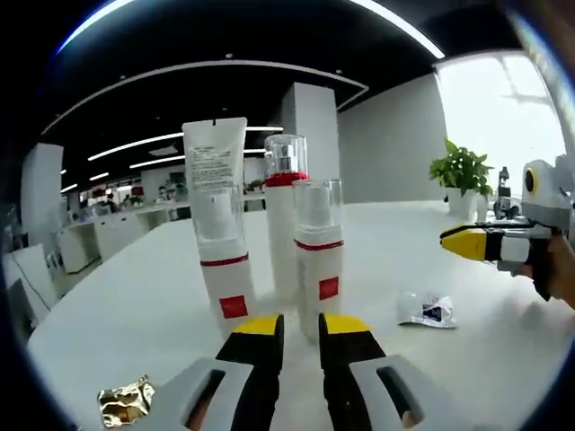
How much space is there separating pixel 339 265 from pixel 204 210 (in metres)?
0.089

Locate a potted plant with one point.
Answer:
(461, 171)

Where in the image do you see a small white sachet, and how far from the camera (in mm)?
[428,307], 150 mm

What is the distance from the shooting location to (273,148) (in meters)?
0.166

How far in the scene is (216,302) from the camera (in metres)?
0.099

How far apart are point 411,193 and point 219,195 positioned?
9.147 feet

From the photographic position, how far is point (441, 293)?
167mm

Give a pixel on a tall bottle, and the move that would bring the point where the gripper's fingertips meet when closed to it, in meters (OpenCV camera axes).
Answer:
(284, 215), offset (-0.009, -0.061, 0.046)

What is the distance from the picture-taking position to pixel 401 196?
2.469 m

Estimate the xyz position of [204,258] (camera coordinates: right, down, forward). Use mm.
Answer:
(-50, 17, 94)

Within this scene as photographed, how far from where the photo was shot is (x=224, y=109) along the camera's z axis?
3.210 meters

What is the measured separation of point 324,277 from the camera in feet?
0.390

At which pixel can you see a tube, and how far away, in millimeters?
[218, 224], 96 millimeters

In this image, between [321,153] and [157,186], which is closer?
[321,153]

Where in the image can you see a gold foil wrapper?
(126,401)

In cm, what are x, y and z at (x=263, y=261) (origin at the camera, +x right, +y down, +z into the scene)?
(-5.4, 5.6, 30.4)

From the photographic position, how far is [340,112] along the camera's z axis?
3433mm

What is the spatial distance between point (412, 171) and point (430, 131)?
0.642 m

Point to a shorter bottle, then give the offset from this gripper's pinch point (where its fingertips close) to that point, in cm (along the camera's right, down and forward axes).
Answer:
(320, 260), offset (1.7, -3.0, -0.8)

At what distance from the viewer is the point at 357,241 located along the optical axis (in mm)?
385

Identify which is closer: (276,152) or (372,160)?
(276,152)

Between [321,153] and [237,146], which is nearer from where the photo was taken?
[237,146]

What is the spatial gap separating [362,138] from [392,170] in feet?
2.929
